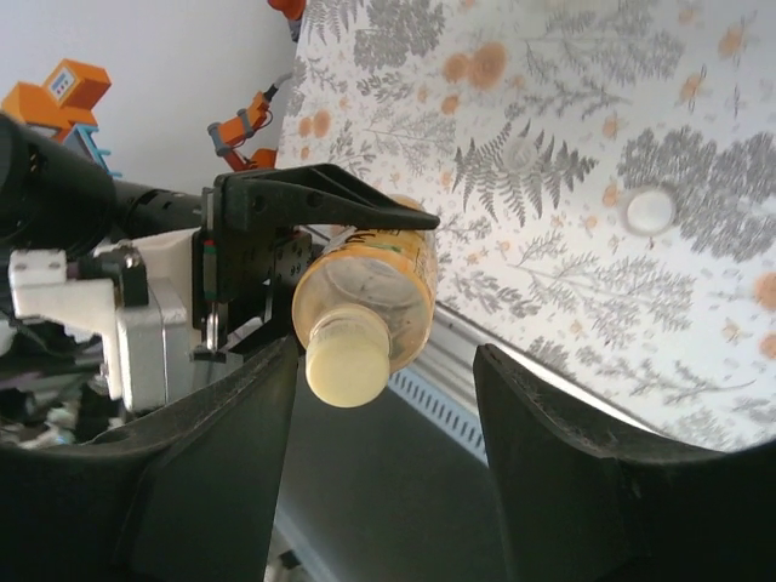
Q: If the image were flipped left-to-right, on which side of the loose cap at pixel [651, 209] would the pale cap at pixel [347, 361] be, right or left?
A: right
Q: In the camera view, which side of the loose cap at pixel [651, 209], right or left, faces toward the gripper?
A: left
